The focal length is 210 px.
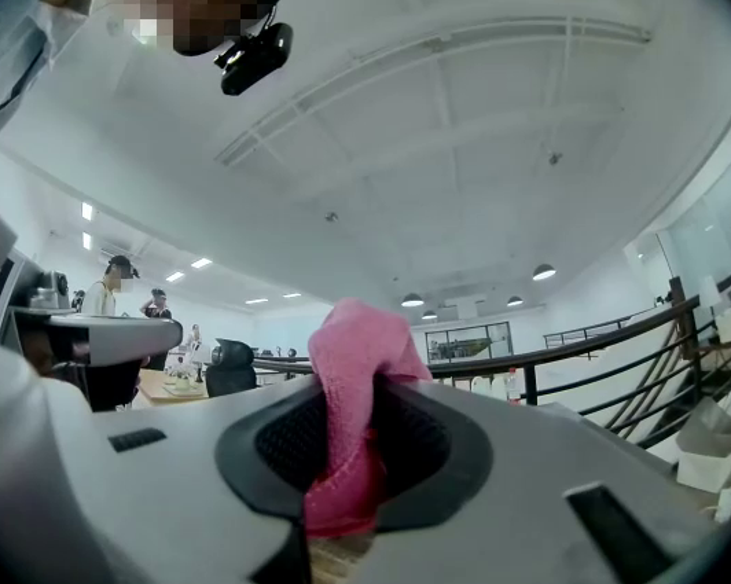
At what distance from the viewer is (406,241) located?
15.055 feet

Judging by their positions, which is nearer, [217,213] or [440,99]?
[440,99]

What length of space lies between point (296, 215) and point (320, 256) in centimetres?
97.4

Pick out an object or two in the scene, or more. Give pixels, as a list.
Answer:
- pink cloth [352,397]

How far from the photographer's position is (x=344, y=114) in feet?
6.187

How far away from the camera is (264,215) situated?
2951 mm

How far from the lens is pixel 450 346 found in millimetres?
6706

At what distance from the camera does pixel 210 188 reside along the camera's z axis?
2.199m

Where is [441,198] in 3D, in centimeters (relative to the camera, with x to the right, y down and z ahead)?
(135.3, -161.8, 333.1)

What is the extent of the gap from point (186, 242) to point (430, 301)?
6502 millimetres

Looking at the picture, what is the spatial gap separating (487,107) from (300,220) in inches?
131.43

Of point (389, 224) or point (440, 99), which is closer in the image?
point (440, 99)

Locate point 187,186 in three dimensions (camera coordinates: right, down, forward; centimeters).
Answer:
(-227.8, -130.7, 195.0)

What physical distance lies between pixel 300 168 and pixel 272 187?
63.9 cm

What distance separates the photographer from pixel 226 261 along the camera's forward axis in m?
2.541

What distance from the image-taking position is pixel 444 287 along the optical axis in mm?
6774

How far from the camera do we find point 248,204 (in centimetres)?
268.9

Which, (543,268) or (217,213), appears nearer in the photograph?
(217,213)
